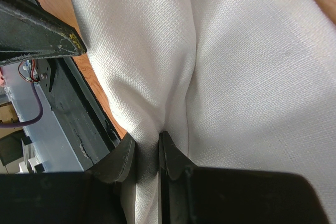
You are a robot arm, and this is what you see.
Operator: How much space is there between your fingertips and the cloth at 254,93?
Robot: 78 mm.
